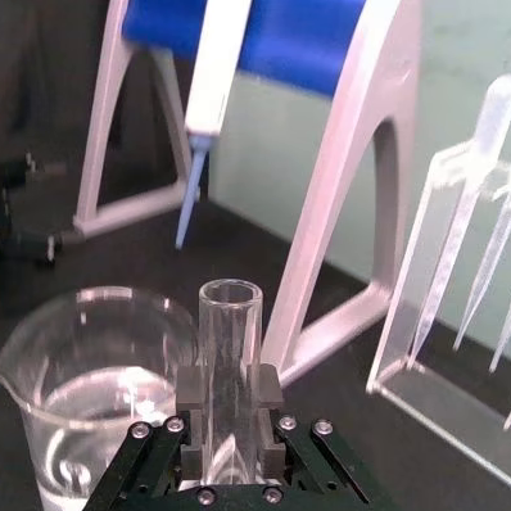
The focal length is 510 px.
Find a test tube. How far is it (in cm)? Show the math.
Pixel: (224, 365)
Opposite edges: (203, 381), (257, 381)
Apparent size = 257 − 203 = 54 px
True size ≈ 1.5 cm
Distance = focal length × true size ÷ apparent size = 510 × 1.5 ÷ 54 = 14.2 cm
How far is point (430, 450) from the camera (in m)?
0.329
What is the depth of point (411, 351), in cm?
37.1
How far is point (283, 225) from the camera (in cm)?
96.5
